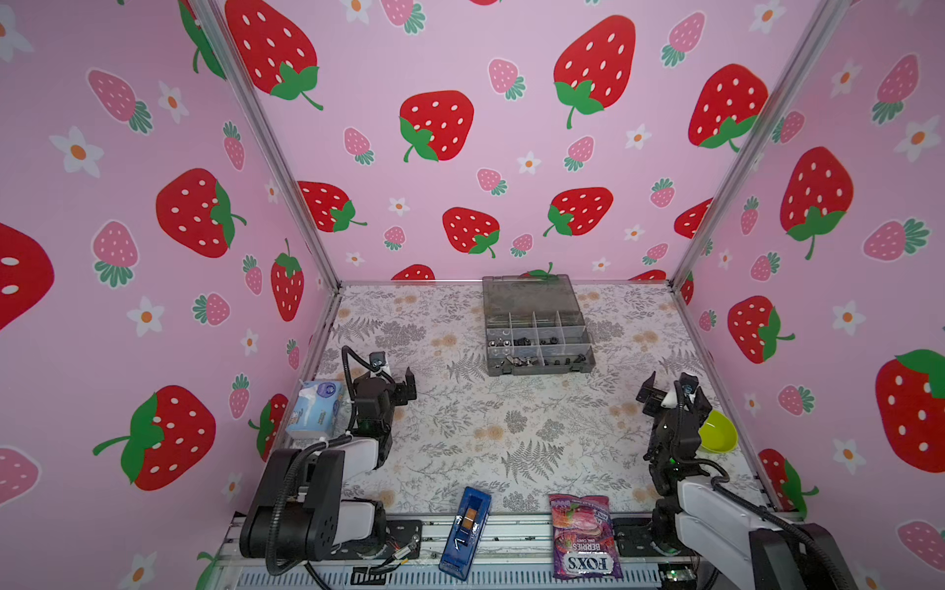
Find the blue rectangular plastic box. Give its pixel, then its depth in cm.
(465, 530), 71.8 cm
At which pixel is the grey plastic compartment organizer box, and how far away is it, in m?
(536, 324), 1.152 m
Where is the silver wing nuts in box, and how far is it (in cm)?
(519, 361), 102.3 cm
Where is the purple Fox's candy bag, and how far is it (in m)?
(585, 545), 0.722 m
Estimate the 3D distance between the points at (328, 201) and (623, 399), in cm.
98.7
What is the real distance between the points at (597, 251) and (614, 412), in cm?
52.5
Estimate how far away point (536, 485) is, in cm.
82.7
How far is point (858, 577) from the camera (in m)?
0.651
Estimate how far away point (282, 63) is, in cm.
77.4
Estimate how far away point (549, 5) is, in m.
0.710
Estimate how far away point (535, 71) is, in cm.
79.6
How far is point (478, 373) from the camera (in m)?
1.016
